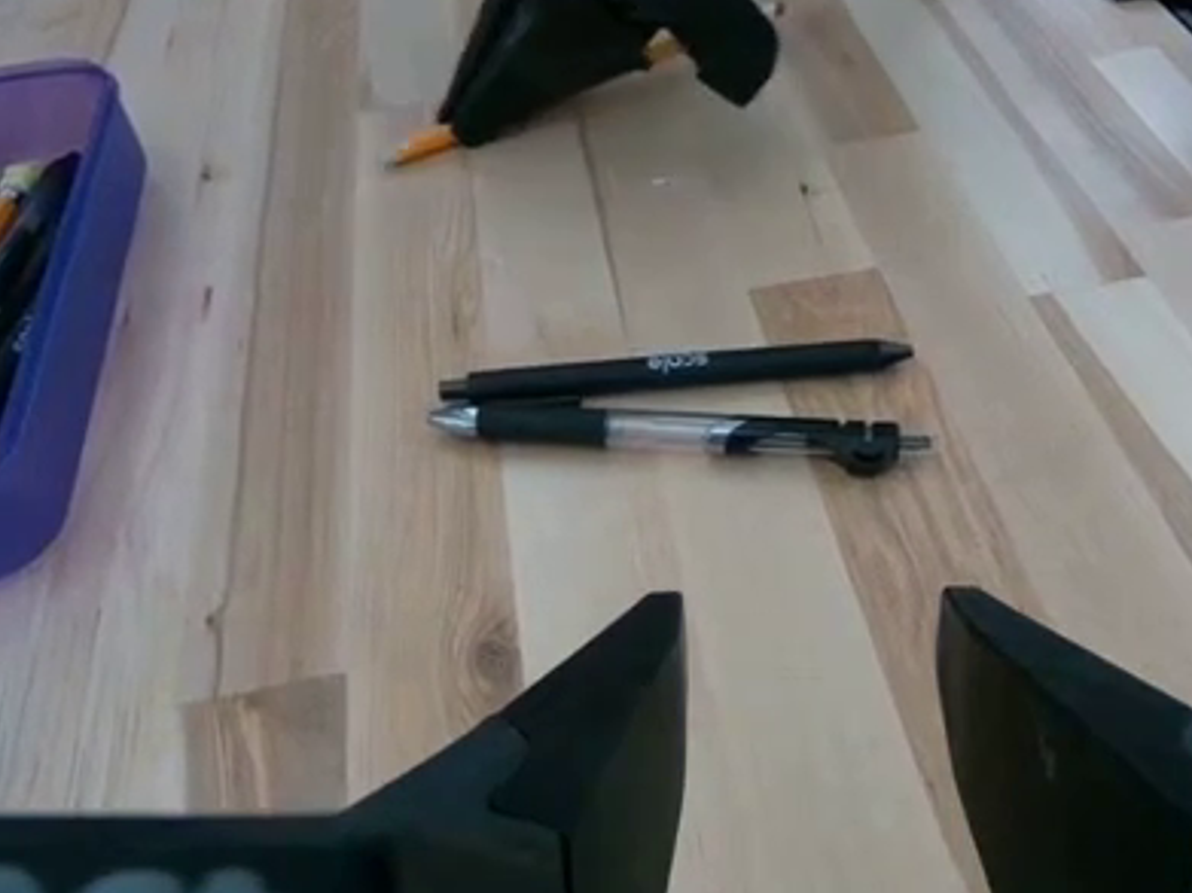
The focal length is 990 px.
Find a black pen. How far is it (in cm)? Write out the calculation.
Pixel: (852, 358)
Endpoints: (440, 391), (914, 350)
Span in the image = √((914 - 440)² + (391 - 350)²) = 476 px
Physical span ≈ 14.6 cm
Depth = focal length × physical span / span in the image = 990 × 14.6 / 476 = 30.4 cm
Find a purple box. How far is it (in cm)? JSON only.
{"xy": [32, 114], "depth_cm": 36.2}
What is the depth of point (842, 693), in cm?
24.3
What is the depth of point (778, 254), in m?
0.348
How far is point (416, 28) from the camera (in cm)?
45.1
